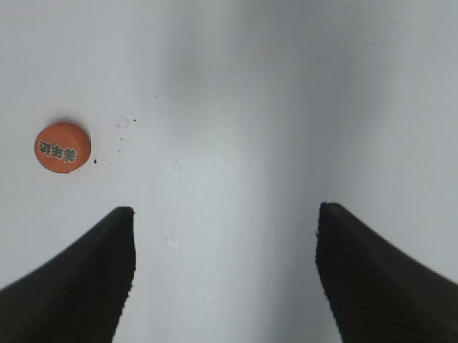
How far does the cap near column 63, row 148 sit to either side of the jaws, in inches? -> 4 inches to the left
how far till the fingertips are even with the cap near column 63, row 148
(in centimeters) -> 8 centimeters
